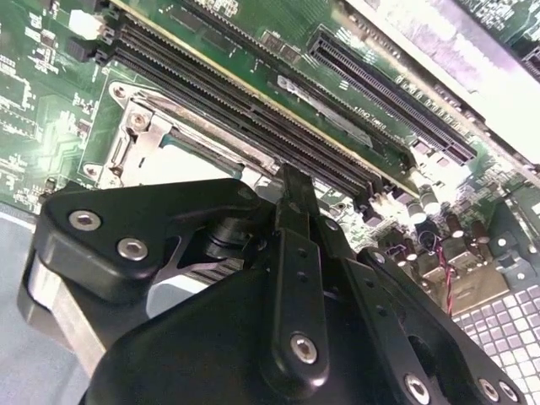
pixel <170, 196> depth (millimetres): 92
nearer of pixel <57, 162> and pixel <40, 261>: pixel <40, 261>
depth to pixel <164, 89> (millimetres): 152
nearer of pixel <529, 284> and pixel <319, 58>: pixel <319, 58>
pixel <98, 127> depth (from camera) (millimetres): 167
